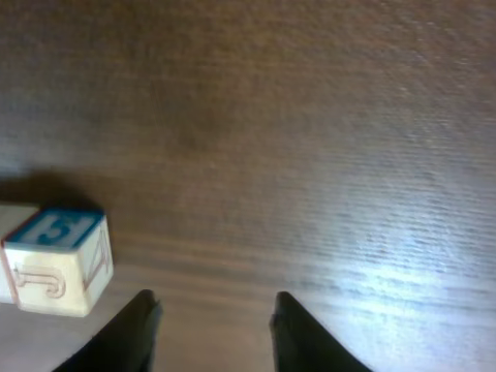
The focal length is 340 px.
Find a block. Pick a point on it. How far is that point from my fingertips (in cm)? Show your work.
Where the fingertips would meet: pixel (212, 308), depth ≈ 9.5 cm
Block: pixel (58, 247), depth ≈ 12.3 cm
Ahead = object depth − fingertip depth = 12.3 − 9.5 = 2.8 cm
Right of the fingertips ≈ -5.7 cm
Down from the fingertips ≈ -1.2 cm
Total distance = √(ahead² + right² + down²) = √(2.8² + (-5.7)² + (-1.2)²) = 6.5 cm
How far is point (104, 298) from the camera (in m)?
0.168
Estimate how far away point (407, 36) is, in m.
0.108
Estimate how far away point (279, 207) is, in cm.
13.7
